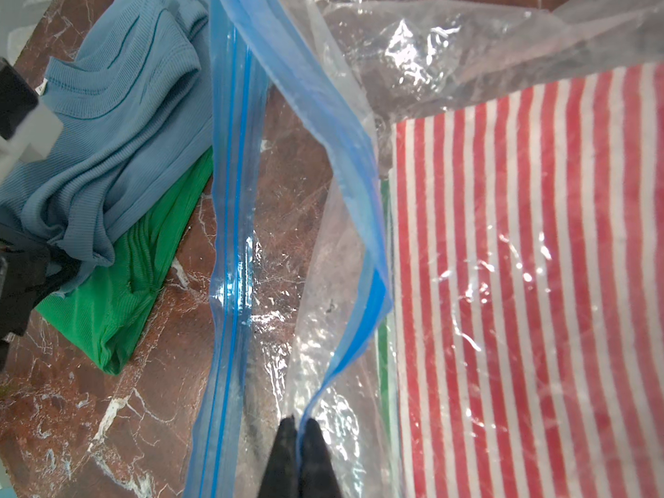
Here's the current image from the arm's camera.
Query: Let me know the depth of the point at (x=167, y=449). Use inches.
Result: Maybe 8.4 inches.
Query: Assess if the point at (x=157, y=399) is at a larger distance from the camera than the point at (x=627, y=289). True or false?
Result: true
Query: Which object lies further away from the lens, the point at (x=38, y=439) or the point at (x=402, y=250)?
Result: Looks like the point at (x=38, y=439).
